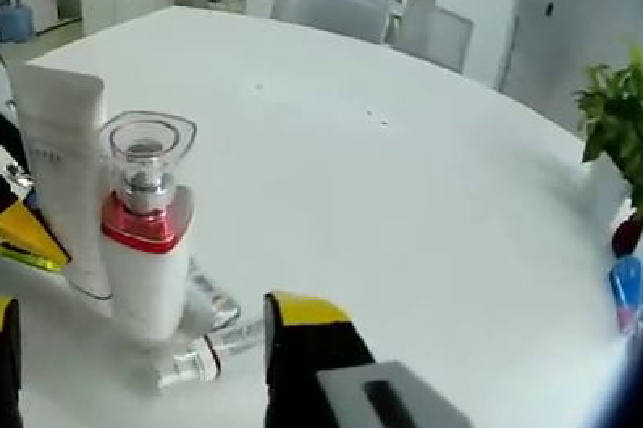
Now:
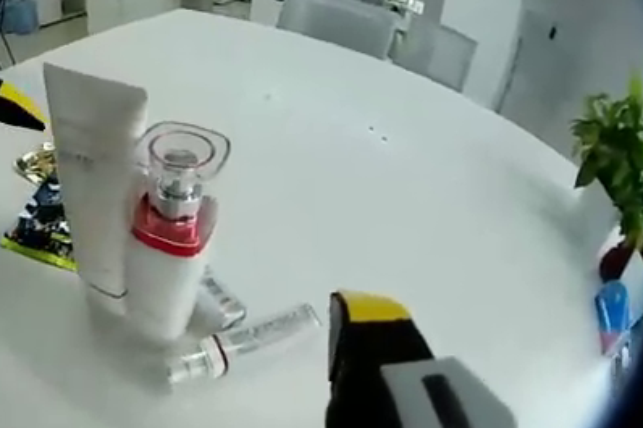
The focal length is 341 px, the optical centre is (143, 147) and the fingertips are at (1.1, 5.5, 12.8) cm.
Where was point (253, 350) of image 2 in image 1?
[247, 349]
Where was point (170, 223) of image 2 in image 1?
[140, 218]
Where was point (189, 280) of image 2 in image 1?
[169, 277]
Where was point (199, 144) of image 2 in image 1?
[163, 132]
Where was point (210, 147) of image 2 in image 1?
[175, 134]
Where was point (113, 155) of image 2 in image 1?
[78, 150]
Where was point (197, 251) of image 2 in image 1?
[172, 246]
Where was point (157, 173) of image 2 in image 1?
[121, 165]
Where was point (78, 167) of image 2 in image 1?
[47, 164]
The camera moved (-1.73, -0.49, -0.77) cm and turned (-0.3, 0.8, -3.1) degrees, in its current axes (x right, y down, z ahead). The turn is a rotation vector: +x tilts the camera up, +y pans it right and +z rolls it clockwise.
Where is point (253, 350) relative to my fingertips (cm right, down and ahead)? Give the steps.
In image 1: (247, 349)
Lens distortion: too large to triangulate
Estimated depth ≈ 18.9 cm
Right of the camera ≈ 7.2 cm
Down from the camera ≈ 13.5 cm
Offset = (right, down, depth) - fingertips = (7.2, 13.5, 18.9) - (1.1, 5.5, 12.8) = (6.1, 8.0, 6.1) cm
Between the fingers? no
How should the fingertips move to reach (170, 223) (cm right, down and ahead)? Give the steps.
In image 1: (140, 218)
Lens distortion: small
With the camera's turn undone = (140, 218) rotated by (0.3, -0.8, 3.1) degrees = (131, 216)
Shift in x = 131 - 170 = -39 px
Pixels from centre = 131 - 143 = -12 px
Depth = (focal length · move right - pixels from centre · move ahead) / shift = (341 · (-1.73) - (-12) · (-0.77)) / (-39) = (-589.93 - 9.24) / (-39) = -599.17 / (-39) = 15.4 cm
Right of the camera = (x - centre x) · depth / focal length = (170 - 143) · 15.4 / 341 = 1.2 cm
Down from the camera = (y - centre y) · depth / focal length = (223 - 147) · 15.4 / 341 = 3.4 cm
Offset = (right, down, depth) - fingertips = (1.2, 3.4, 15.4) - (1.1, 5.5, 12.8) = (0.1, -2.1, 2.6) cm
Between the fingers? no
